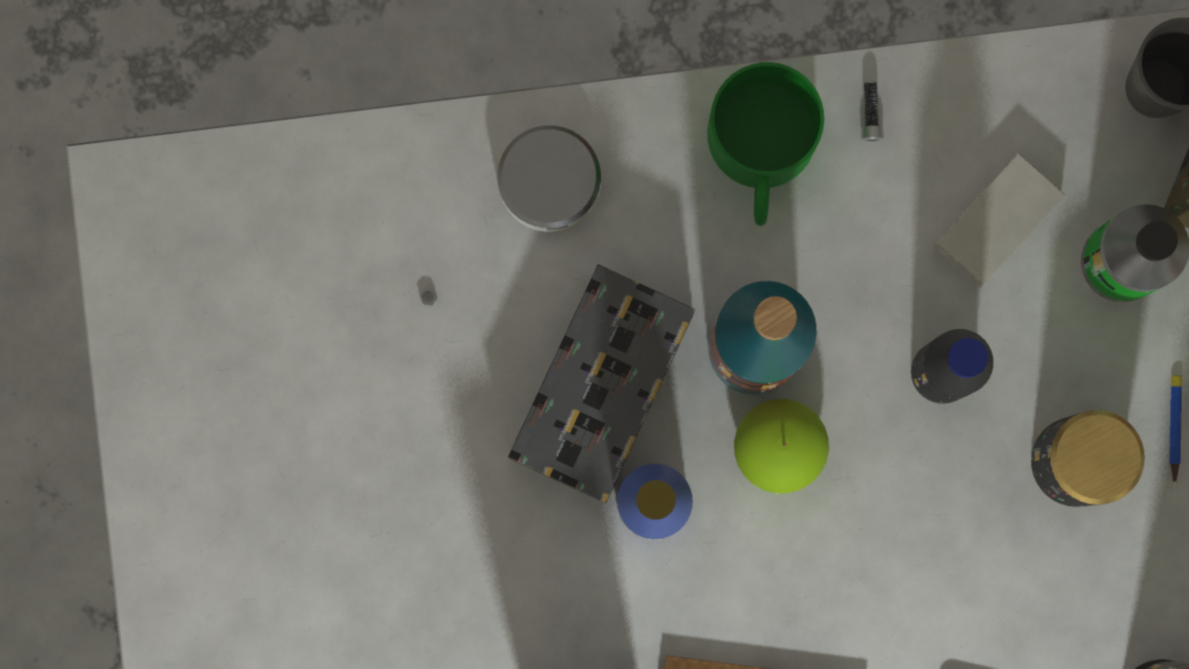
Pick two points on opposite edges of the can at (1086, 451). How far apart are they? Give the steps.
True span ≈ 7.3 cm
Edge pixels: (1082, 412), (1092, 504)
Apparent span = √((1092 - 1082)² + (504 - 412)²) = 93 px
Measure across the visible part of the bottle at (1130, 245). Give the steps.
True span ≈ 6.6 cm
Edge pixels: (1116, 215), (1153, 291)
Apparent span = √((1153 - 1116)² + (291 - 215)²) = 85 px
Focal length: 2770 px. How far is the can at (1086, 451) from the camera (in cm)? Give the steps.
Distance from the camera = focal length · true span / apparent span = 2770 · 7.3 / 93 = 217.4 cm
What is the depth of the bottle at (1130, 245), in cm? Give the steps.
Distance from the camera = focal length · true span / apparent span = 2770 · 6.6 / 85 = 215.1 cm
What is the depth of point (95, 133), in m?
3.08
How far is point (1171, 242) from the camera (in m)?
2.13
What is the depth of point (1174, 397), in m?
2.27
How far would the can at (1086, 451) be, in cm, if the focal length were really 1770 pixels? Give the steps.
Distance from the camera = focal length · true span / apparent span = 1770 · 7.3 / 93 = 138.9 cm
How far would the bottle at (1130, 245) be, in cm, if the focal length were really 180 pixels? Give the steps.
Distance from the camera = focal length · true span / apparent span = 180 · 6.6 / 85 = 14.0 cm
